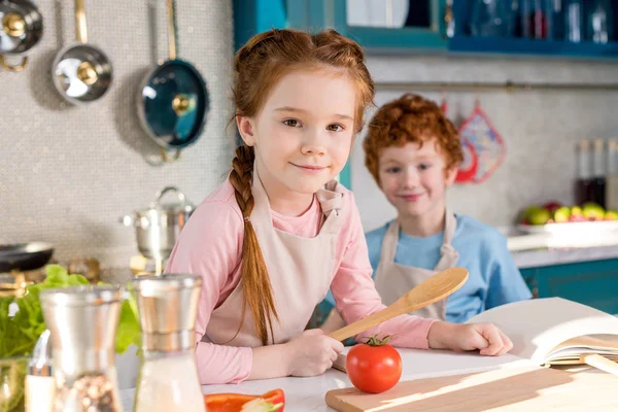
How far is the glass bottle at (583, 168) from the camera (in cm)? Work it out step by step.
Edges: (582, 139), (582, 204)
Physical size ≈ 30.1 cm
Apparent size = 204 - 139 = 65 px
Focal length ≈ 800 px
Distance = focal length · physical size / apparent size = 800 · 30.1 / 65 = 370.5 cm
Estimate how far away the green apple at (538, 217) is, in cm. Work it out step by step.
Edges: (528, 218), (551, 218)
Physical size ≈ 9.9 cm
Apparent size = 551 - 528 = 23 px
Distance = focal length · physical size / apparent size = 800 · 9.9 / 23 = 344.3 cm
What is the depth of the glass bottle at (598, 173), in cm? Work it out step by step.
Edges: (599, 138), (599, 204)
Physical size ≈ 30.8 cm
Apparent size = 204 - 138 = 66 px
Distance = focal length · physical size / apparent size = 800 · 30.8 / 66 = 373.3 cm
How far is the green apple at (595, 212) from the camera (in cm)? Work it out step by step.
Edges: (582, 211), (605, 211)
Physical size ≈ 9.9 cm
Apparent size = 605 - 582 = 23 px
Distance = focal length · physical size / apparent size = 800 · 9.9 / 23 = 344.3 cm
